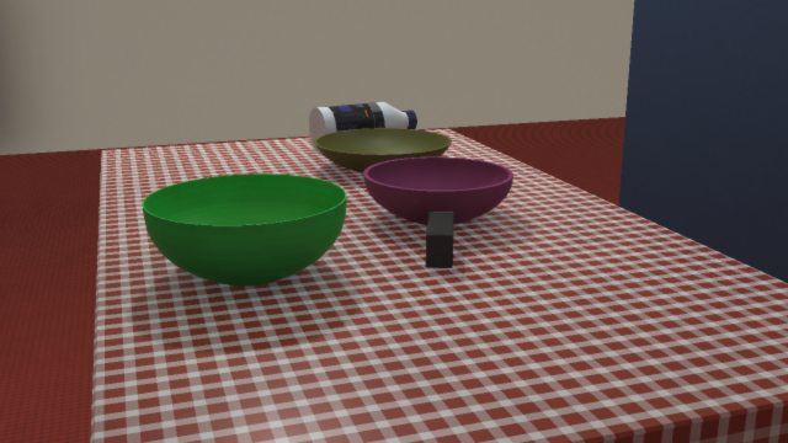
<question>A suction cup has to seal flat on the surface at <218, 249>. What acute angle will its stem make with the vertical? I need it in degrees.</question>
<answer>78</answer>
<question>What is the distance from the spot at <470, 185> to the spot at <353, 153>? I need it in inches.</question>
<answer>6</answer>
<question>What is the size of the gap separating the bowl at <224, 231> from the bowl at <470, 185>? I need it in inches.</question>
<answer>3</answer>
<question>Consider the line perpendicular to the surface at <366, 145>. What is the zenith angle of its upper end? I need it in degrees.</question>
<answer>37</answer>
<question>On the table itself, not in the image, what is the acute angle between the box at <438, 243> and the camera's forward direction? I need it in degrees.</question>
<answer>4</answer>
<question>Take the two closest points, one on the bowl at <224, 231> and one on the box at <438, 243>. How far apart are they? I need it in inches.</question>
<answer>3</answer>
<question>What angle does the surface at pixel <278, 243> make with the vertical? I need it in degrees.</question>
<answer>9</answer>
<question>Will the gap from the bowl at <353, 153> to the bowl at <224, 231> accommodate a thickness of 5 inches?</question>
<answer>yep</answer>
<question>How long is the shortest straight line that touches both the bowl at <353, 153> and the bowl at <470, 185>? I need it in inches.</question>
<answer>3</answer>
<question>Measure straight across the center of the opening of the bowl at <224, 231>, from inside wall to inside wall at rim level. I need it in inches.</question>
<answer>6</answer>
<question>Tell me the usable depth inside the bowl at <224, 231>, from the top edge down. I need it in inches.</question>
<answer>2</answer>
